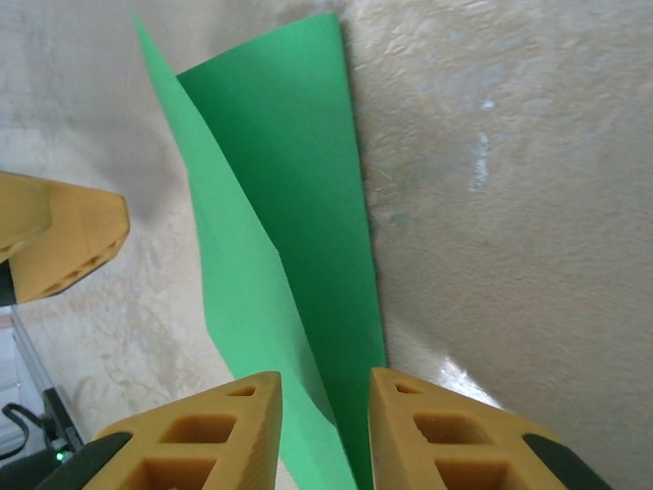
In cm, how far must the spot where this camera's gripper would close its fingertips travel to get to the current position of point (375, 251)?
3.9

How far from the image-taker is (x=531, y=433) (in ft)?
0.21

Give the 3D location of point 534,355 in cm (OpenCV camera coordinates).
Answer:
(4.5, 2.4, 8.6)

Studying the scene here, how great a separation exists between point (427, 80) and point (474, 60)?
0.01 m

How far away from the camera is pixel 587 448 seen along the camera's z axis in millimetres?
81

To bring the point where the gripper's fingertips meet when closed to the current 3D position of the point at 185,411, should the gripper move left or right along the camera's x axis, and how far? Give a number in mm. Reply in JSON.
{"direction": "left", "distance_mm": 26}

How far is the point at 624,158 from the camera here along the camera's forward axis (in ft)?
0.23

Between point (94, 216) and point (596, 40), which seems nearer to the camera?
point (596, 40)

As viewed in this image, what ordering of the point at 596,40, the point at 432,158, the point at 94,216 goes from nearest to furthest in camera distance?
the point at 596,40 → the point at 432,158 → the point at 94,216

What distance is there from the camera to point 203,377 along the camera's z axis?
195 millimetres

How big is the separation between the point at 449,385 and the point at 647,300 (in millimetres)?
48

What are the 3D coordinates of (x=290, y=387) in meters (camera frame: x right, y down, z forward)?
(-0.012, 0.050, 0.140)

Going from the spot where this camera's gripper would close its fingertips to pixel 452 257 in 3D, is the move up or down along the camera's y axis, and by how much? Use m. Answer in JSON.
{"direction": "up", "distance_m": 0.030}

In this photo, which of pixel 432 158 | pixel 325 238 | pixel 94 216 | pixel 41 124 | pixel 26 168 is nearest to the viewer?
pixel 432 158

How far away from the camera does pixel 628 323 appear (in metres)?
0.07

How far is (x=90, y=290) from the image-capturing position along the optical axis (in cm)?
30.3

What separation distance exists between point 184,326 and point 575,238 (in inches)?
6.96

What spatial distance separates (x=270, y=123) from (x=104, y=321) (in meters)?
0.24

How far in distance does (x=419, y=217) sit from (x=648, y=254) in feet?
0.15

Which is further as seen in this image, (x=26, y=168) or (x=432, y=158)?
(x=26, y=168)

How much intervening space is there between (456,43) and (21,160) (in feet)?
1.53

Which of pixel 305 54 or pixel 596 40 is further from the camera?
pixel 305 54

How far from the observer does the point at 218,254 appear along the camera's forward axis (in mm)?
157

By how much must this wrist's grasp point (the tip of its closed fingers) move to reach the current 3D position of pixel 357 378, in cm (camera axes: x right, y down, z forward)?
(0.9, 0.6, 2.4)

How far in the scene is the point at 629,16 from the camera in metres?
0.07

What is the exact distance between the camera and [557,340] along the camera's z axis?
82 mm

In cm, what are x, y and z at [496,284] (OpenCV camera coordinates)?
(3.9, 0.9, 9.0)
